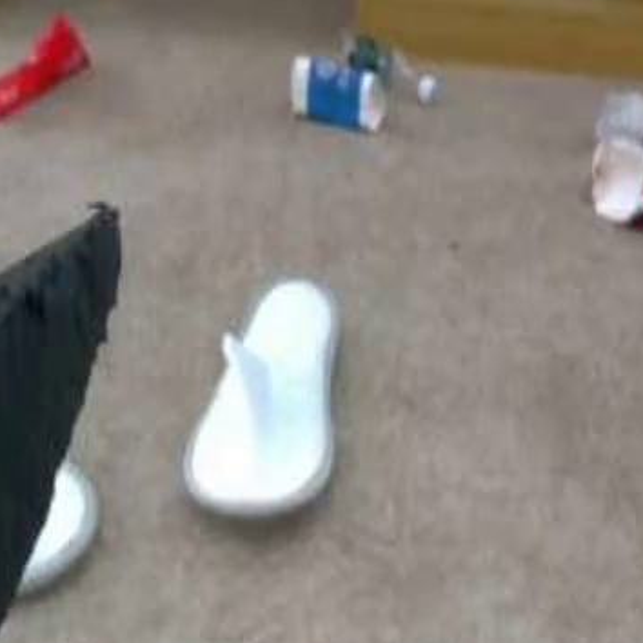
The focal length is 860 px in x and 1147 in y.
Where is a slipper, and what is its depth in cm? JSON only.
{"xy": [257, 460], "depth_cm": 61.7}
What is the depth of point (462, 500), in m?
0.657
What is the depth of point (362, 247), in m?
0.947
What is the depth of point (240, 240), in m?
0.924
